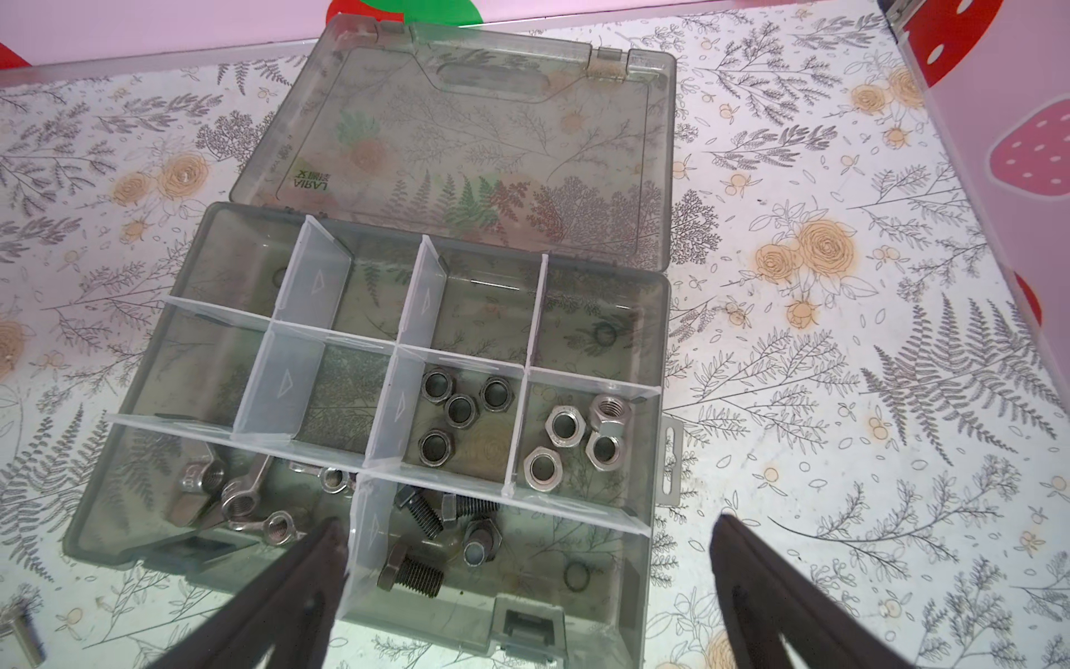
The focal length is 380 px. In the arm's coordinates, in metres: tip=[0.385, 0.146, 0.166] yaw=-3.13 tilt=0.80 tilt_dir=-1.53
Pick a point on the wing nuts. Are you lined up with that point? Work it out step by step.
Wing nuts: at (243, 500)
Spot straight below the gripper: (535, 506)
Gap right in the image ≈ -0.176 m
Gap up in the image ≈ -0.003 m
Image right, in the arm's axes = (cos(yaw), sin(yaw)) = (cos(-3.13), sin(-3.13)) = (-1.000, -0.012)
Image up, in the arm's axes = (-sin(yaw), cos(yaw)) = (0.012, -1.000)
Move = gap right × image right + gap up × image up = -0.176 × (-1.000, -0.012) + (-0.003) × (0.012, -1.000) = (0.176, 0.005) m
Goal = tip + move = (0.385, 0.146) + (0.176, 0.005) = (0.561, 0.151) m
Length of the move = √(0.176² + 0.005²) = 0.176 m
Lined up (within 0.02 m)? 0.176 ≥ 0.02, so no
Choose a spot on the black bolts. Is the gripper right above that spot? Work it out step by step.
Black bolts: at (418, 516)
Spot straight below the gripper: (535, 506)
Gap right in the image ≈ -0.068 m
Gap up in the image ≈ -0.009 m
Image right, in the arm's axes = (cos(yaw), sin(yaw)) = (cos(-3.13), sin(-3.13)) = (-1.000, -0.012)
Image up, in the arm's axes = (-sin(yaw), cos(yaw)) = (0.012, -1.000)
Move = gap right × image right + gap up × image up = -0.068 × (-1.000, -0.012) + (-0.009) × (0.012, -1.000) = (0.068, 0.010) m
Goal = tip + move = (0.385, 0.146) + (0.068, 0.010) = (0.453, 0.156) m
Length of the move = √(0.068² + 0.010²) = 0.069 m
Lined up (within 0.02 m)? 0.069 ≥ 0.02, so no
